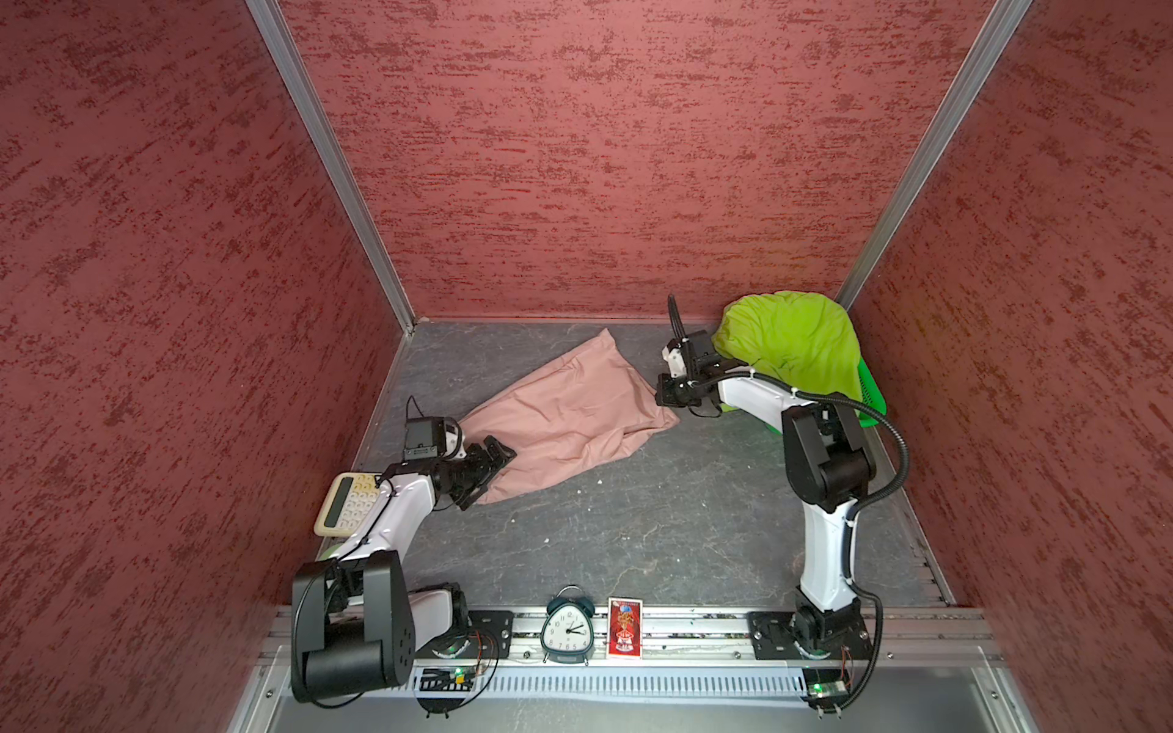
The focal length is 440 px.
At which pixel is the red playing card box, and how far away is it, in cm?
(624, 634), 74.1 cm
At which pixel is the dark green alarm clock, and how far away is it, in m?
(568, 627), 0.726 m
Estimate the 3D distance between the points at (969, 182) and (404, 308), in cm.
129.2
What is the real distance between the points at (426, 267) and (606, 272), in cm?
46.2
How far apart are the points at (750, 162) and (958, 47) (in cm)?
37.0
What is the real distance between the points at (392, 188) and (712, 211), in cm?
71.1
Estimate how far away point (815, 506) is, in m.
0.575
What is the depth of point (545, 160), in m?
0.909
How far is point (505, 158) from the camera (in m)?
0.906
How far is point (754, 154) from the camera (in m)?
0.904
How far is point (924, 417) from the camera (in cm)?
92.0
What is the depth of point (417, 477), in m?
0.604
